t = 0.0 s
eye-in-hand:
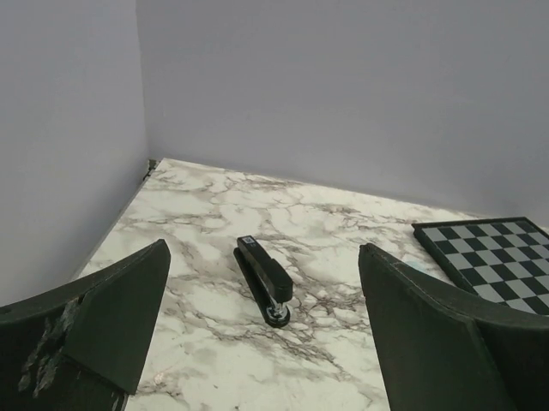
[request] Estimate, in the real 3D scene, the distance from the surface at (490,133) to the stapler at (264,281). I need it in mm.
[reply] 545 millimeters.
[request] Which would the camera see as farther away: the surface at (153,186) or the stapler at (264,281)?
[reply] The surface at (153,186).
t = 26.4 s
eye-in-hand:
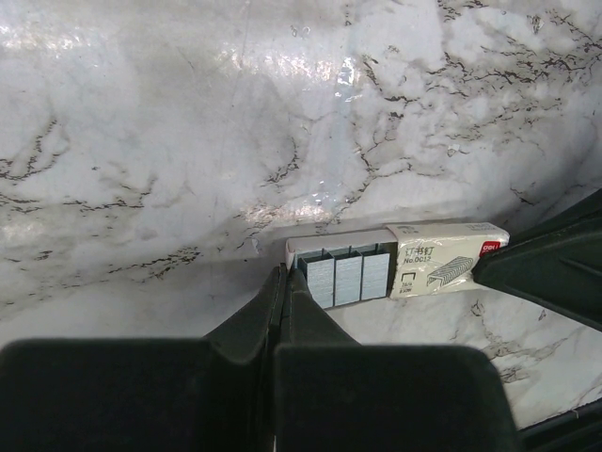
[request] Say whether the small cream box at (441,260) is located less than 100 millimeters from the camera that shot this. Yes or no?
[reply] No.
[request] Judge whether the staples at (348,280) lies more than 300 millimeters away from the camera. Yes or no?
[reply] No.
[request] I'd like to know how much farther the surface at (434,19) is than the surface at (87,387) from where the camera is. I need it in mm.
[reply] 115 millimeters.
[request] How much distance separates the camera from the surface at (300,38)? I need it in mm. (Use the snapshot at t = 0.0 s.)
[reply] 583 millimeters.
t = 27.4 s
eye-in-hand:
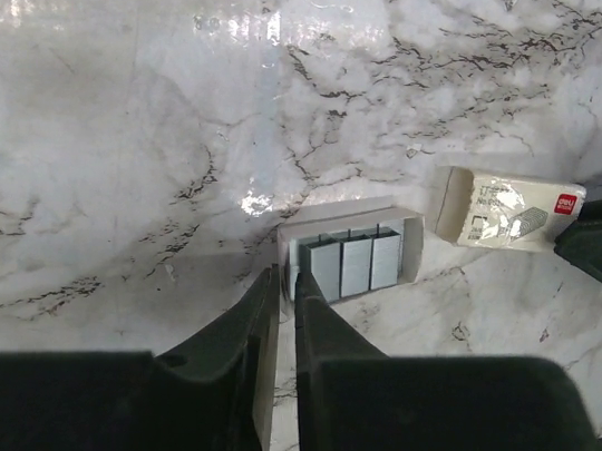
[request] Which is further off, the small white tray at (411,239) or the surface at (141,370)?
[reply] The small white tray at (411,239).
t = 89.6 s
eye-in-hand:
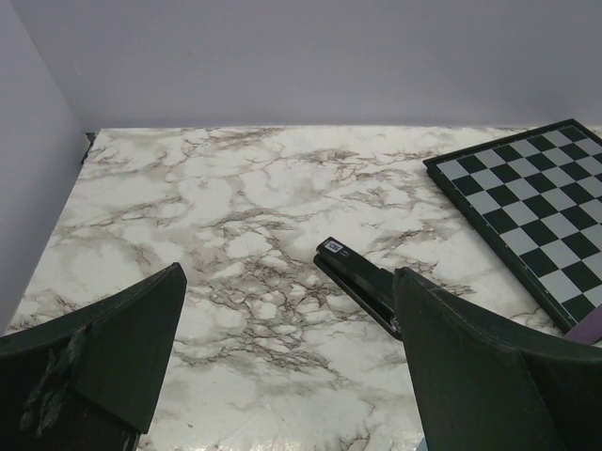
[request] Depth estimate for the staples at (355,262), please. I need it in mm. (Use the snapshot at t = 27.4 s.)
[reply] 160 millimeters.
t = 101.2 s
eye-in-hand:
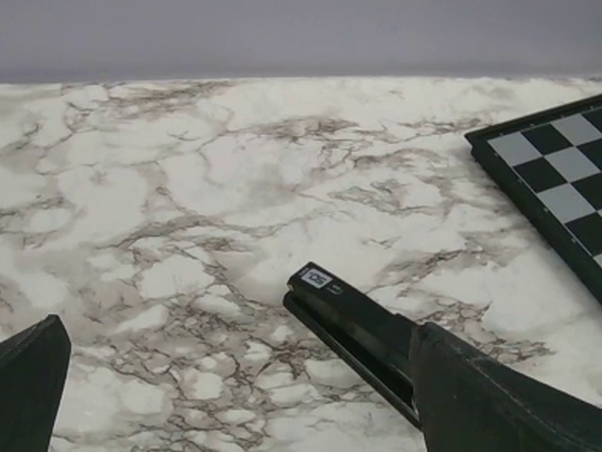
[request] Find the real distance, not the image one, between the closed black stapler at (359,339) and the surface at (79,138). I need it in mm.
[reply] 336 millimeters.
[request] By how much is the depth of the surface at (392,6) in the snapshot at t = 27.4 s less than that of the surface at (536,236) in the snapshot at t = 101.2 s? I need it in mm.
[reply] 377 millimeters.
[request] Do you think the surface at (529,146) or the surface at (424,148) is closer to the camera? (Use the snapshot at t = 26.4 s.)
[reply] The surface at (424,148).
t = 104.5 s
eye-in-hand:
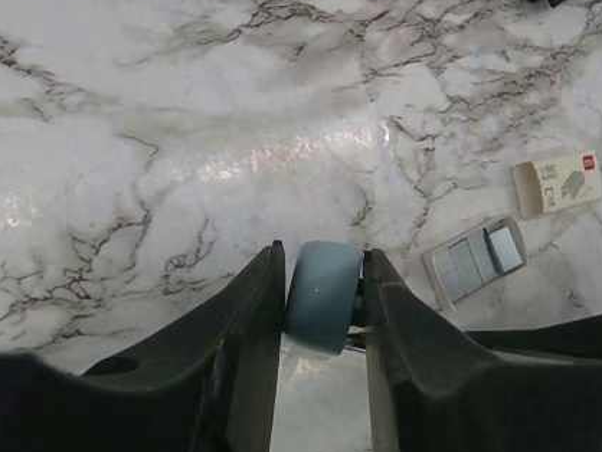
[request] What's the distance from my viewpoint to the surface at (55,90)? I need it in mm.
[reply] 222 millimeters.
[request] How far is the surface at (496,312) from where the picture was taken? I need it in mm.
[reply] 301 millimeters.
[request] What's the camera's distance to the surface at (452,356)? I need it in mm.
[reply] 79 millimeters.
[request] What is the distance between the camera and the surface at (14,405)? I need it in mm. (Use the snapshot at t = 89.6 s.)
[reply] 62 millimeters.
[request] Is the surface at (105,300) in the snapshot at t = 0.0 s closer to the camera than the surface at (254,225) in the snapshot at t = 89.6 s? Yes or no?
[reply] Yes.
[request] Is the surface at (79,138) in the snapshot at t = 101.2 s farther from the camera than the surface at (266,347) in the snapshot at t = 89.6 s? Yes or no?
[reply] Yes.
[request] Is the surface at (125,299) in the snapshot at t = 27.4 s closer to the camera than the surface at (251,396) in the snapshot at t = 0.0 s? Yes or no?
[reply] Yes.
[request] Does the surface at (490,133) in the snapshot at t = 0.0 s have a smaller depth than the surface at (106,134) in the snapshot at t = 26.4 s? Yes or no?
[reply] No.
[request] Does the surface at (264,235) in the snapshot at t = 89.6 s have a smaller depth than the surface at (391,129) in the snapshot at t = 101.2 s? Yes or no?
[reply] Yes.
